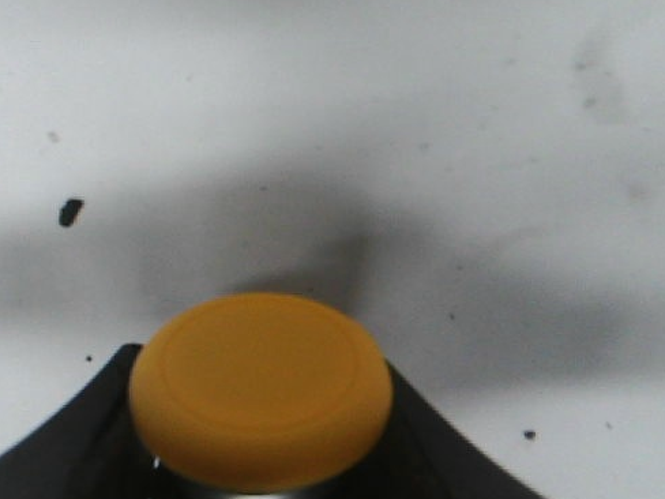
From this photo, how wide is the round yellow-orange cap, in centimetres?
3.8 centimetres
